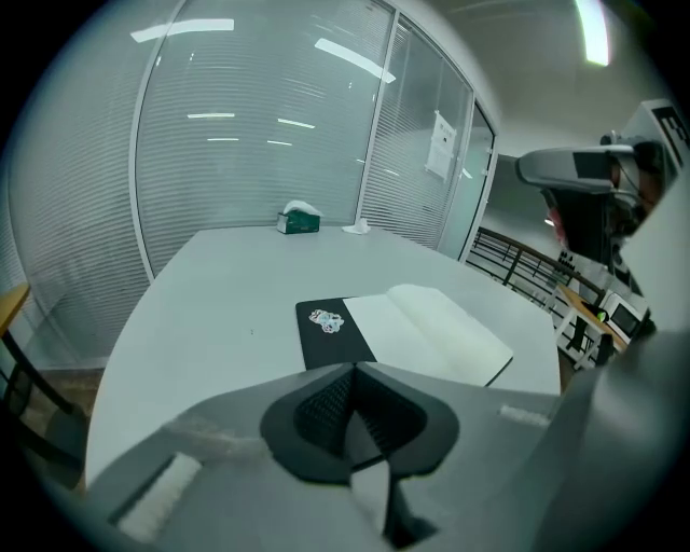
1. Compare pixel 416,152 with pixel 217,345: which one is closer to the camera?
pixel 217,345
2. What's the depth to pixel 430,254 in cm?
64.3 centimeters
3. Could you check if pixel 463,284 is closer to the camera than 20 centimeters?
nope
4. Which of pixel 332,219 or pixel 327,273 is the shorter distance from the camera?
pixel 327,273
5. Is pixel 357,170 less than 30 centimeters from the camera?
nope
